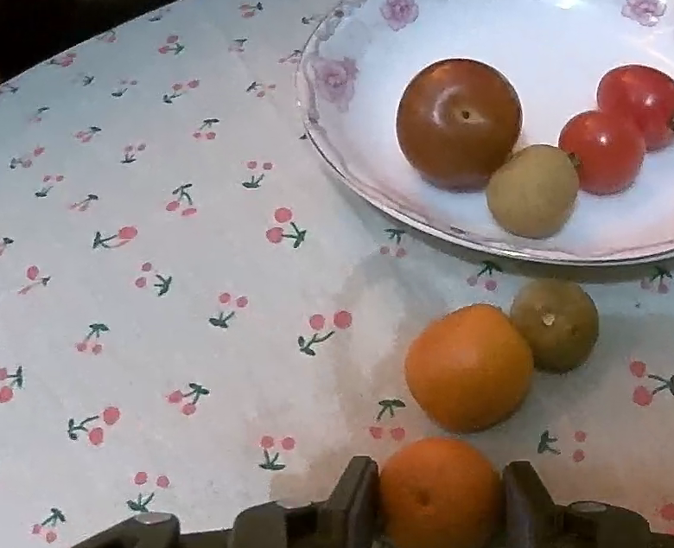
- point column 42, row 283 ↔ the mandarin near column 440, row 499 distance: 17.1 cm.
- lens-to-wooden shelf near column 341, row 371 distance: Not in view.
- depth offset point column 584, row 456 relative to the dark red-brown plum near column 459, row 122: -2.9 cm.
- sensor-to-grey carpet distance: Not in the image.
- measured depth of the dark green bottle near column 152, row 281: Not in frame.
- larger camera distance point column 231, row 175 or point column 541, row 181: Point column 231, row 175.
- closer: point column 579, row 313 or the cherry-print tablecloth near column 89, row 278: Point column 579, row 313.
